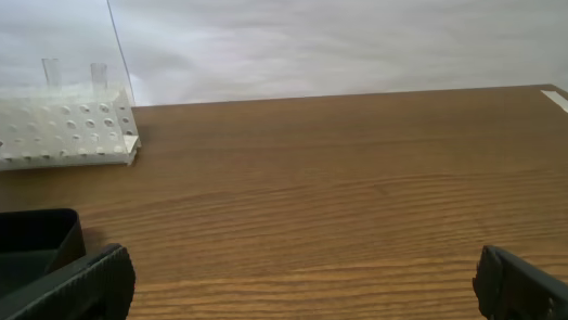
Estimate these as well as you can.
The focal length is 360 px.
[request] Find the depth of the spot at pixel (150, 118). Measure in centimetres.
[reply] Somewhere near 58.4 centimetres.
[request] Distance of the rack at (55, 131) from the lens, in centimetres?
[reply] About 43.9 centimetres from the camera.
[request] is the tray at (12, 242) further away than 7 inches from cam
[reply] yep
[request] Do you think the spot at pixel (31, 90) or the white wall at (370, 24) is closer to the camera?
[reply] The spot at pixel (31, 90), I think.
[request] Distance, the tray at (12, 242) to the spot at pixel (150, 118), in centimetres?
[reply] Best guess: 28.7 centimetres.
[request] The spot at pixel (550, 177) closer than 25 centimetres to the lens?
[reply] nope
